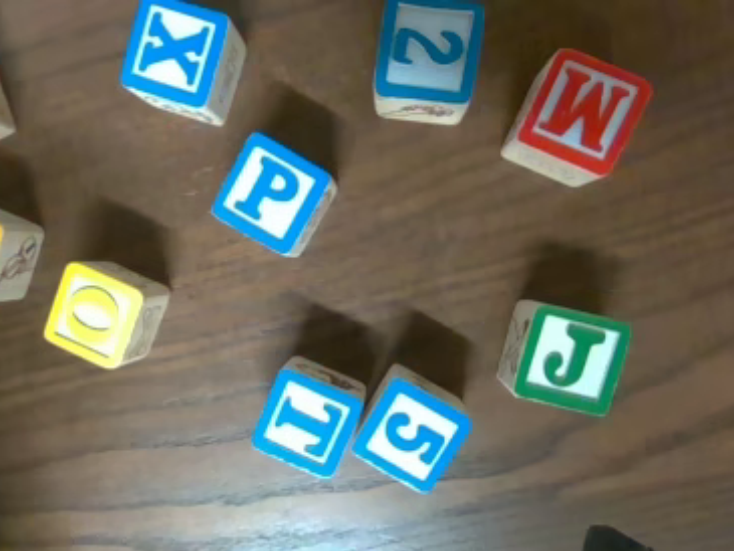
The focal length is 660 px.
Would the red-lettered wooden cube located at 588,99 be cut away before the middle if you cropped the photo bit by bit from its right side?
yes
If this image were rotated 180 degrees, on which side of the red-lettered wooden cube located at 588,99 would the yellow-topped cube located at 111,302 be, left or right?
right
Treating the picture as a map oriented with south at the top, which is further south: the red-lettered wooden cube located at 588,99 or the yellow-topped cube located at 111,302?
the red-lettered wooden cube
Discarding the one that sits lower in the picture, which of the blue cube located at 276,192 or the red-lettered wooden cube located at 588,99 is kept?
the red-lettered wooden cube
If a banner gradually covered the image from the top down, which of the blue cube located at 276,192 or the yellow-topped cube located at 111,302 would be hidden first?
the blue cube
